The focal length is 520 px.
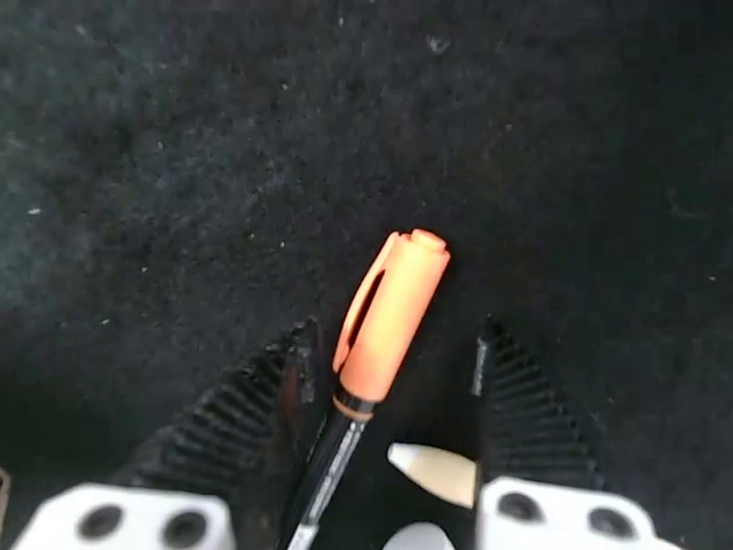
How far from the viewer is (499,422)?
9.6 centimetres

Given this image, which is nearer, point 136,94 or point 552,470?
point 552,470

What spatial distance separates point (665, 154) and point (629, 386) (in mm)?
61

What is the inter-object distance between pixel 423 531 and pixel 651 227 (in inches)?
4.06

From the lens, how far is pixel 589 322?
0.135 m

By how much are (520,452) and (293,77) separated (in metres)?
0.093

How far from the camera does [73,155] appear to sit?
0.126m

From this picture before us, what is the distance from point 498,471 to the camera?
8.6 cm

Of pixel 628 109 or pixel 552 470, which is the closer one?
pixel 552 470

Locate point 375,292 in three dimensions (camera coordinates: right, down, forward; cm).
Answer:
(0.4, 0.6, 13.3)

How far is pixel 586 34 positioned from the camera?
118mm

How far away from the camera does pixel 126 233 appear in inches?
5.14

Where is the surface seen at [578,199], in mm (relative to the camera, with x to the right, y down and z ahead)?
(53, -17, 127)

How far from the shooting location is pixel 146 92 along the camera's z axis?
0.401 feet

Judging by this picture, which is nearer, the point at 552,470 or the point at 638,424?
the point at 552,470

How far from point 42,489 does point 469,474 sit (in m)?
0.121

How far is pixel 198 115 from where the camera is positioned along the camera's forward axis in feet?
0.405

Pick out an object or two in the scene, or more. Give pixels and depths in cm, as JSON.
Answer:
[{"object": "orange pen", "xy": [391, 304], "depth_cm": 12.5}]
